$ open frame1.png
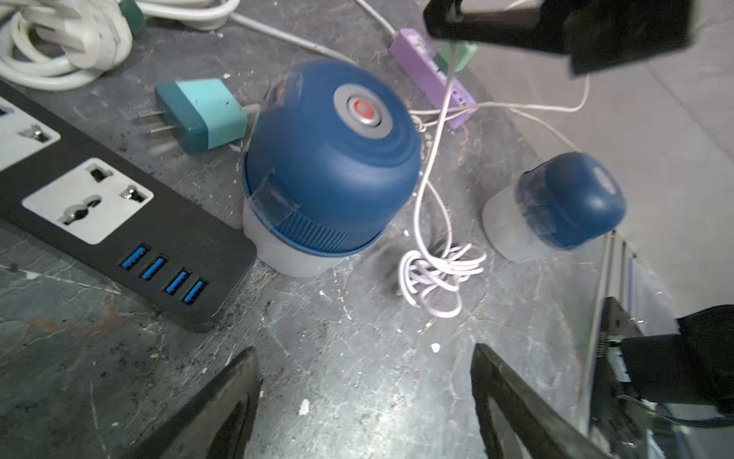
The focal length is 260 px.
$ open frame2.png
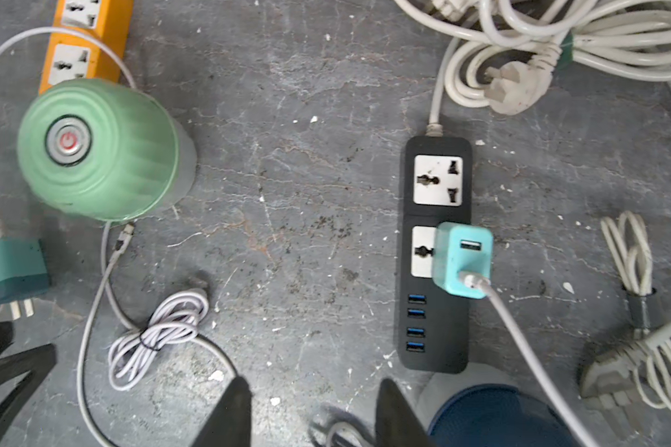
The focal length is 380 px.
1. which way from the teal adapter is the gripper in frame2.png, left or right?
Left
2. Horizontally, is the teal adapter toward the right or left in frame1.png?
Left
